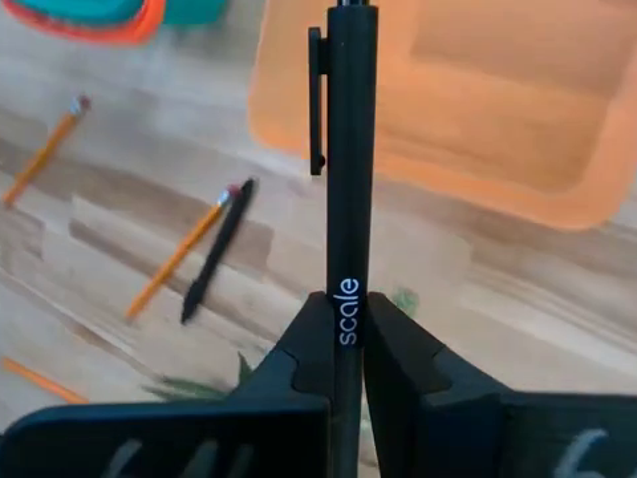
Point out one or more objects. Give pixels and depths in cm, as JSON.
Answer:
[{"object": "pocket clip", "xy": [316, 106], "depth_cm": 9.2}]

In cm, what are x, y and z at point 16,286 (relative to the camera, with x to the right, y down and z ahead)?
(-35.0, 5.5, 48.6)

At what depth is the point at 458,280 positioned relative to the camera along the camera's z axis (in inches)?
10.70

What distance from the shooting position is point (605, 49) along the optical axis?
224 mm

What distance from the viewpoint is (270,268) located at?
32.6cm

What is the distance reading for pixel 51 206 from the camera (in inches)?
17.21

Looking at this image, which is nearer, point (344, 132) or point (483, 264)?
point (344, 132)

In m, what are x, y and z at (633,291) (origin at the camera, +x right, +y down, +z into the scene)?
(0.173, 0.029, 0.237)

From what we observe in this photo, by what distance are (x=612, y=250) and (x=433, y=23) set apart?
0.165 m

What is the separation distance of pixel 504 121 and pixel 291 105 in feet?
0.412

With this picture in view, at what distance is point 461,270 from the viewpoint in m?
0.270

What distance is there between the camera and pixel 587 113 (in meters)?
0.232

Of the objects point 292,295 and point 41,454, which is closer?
point 41,454

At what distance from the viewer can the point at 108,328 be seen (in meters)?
0.426

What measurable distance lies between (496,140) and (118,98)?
31.3cm

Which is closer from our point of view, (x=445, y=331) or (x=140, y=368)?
(x=445, y=331)

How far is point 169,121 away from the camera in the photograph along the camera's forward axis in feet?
1.161

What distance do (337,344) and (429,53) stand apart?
8.50 inches
